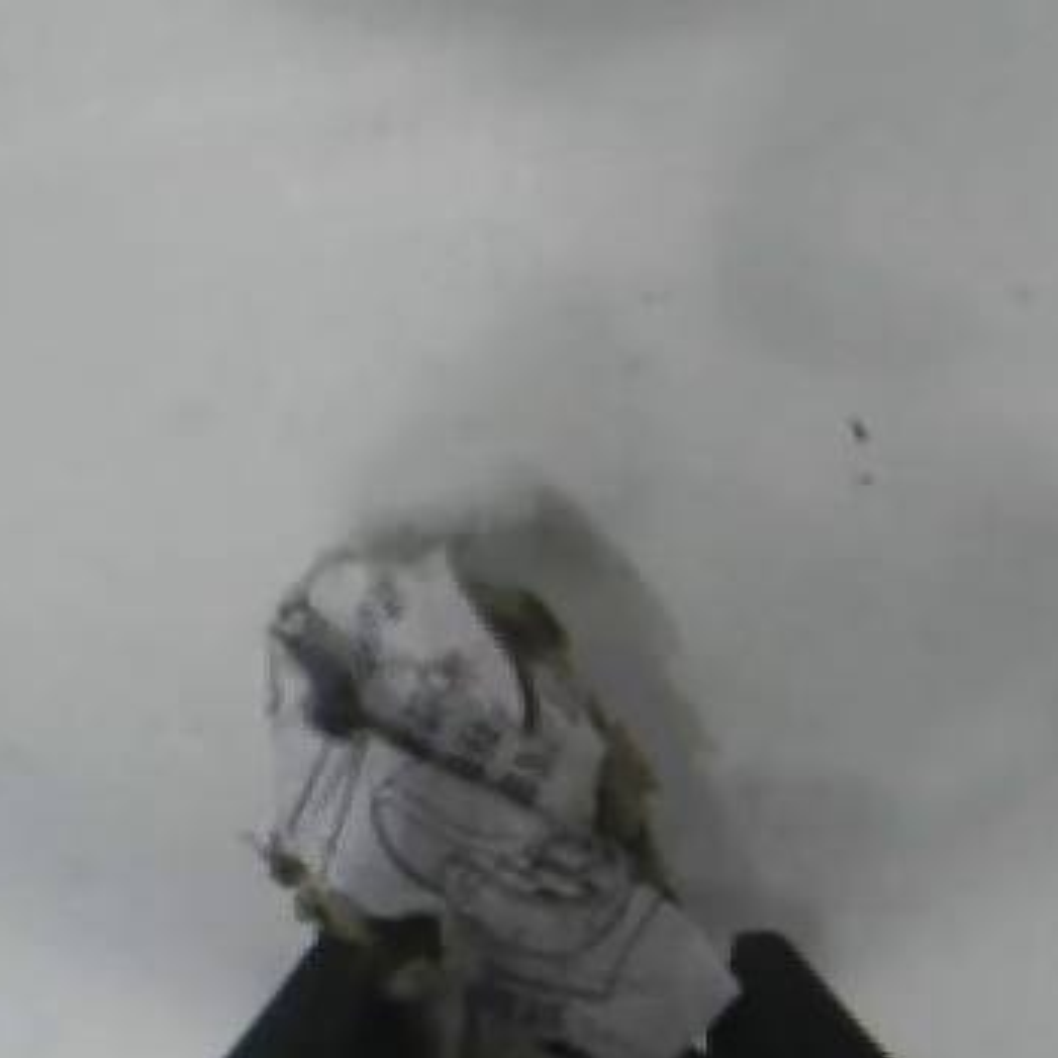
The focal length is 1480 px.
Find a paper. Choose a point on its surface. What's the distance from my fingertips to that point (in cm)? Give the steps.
Where the fingertips would meet: pixel (534, 984), depth ~ 12.1 cm
Paper: pixel (438, 765), depth ~ 9.9 cm
Forward = object depth - fingertip depth = 9.9 - 12.1 = -2.2 cm
Right of the fingertips ~ -0.6 cm
Down from the fingertips ~ -1.9 cm
Distance = sqrt(forward**2 + right**2 + down**2) = sqrt((-2.2)**2 + (-0.6)**2 + (-1.9)**2) = 3.0 cm
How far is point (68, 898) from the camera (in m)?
0.131
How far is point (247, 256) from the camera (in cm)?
10.7
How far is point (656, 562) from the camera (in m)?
0.112
